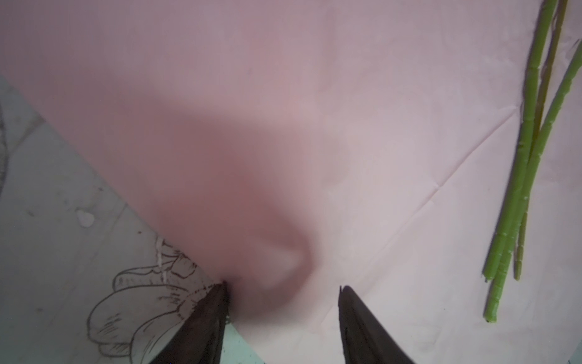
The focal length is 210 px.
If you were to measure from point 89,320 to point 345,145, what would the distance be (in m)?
0.132

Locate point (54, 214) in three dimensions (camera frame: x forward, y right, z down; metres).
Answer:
(0.073, -0.087, 0.011)

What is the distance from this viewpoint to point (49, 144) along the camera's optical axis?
71mm

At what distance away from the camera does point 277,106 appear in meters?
0.095

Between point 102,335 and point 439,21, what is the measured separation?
21.8 cm

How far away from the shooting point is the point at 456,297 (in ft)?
0.510

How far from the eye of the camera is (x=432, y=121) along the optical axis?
0.415 feet

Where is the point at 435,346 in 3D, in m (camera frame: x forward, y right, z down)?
(0.154, 0.101, 0.108)

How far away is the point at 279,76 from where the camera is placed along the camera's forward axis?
0.093 meters

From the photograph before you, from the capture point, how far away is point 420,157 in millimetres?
127

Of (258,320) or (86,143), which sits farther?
(258,320)

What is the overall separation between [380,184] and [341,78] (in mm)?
57

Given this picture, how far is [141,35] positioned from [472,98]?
180 millimetres

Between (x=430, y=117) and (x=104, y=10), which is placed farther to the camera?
(x=430, y=117)

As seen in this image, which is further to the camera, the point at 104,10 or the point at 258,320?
the point at 258,320

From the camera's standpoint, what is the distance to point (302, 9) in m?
0.093

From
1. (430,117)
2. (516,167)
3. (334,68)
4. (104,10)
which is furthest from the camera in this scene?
(516,167)

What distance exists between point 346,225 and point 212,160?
0.076 meters

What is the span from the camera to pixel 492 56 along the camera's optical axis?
139mm

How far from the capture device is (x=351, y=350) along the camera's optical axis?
8.2 centimetres

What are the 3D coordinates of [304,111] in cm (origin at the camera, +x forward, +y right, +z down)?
(9.9, 0.6, -3.1)

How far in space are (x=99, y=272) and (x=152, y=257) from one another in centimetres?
1.9

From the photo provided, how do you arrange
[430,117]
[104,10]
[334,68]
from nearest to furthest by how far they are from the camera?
[104,10] → [334,68] → [430,117]
